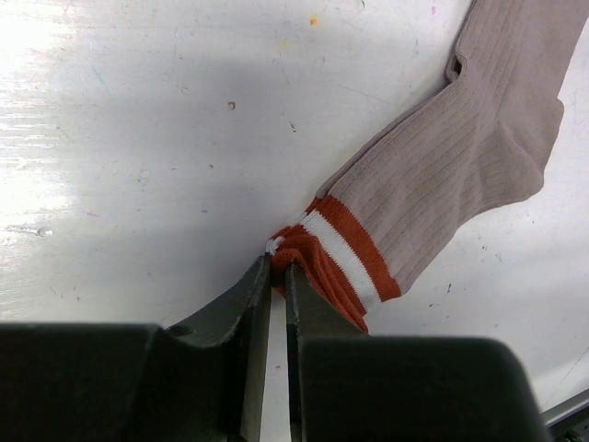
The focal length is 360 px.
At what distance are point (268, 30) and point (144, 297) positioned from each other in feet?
0.359

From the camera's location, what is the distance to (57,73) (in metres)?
0.105

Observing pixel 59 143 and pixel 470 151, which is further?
pixel 470 151

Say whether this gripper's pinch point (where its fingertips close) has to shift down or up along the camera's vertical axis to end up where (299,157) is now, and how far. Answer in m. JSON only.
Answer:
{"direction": "up", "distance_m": 0.045}

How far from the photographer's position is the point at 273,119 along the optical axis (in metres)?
0.138

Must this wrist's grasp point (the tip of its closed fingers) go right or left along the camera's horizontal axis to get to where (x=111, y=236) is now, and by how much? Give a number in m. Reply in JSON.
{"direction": "left", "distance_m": 0.058}

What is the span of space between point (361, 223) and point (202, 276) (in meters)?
0.075

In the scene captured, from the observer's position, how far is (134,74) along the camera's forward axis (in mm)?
113

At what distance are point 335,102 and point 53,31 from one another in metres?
0.097

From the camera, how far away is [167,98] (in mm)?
120

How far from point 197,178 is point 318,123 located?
5.4 cm

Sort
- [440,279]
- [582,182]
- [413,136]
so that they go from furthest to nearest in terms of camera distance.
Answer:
[582,182]
[440,279]
[413,136]

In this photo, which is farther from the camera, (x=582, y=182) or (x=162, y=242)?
(x=582, y=182)

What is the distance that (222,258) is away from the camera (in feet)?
0.487

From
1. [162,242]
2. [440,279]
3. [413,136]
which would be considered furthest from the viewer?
[440,279]

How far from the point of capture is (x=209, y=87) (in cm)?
12.4

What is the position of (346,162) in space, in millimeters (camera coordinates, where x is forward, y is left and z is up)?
(160, -24, 27)

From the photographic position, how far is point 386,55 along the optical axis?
151 millimetres

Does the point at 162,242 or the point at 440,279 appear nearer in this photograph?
the point at 162,242

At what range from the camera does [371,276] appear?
179mm

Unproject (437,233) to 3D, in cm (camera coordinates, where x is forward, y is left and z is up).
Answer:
(19.0, -7.6, -0.5)

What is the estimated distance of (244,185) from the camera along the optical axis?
14.2 cm

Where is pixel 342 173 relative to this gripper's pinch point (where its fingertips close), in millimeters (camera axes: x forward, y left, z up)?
(10, -28, 40)

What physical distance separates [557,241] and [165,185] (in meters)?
0.279

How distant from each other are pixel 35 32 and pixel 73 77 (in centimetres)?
1.3

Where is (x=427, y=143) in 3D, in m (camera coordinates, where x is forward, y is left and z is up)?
(0.171, -0.064, 0.038)

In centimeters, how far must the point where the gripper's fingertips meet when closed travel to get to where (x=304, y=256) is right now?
1.3
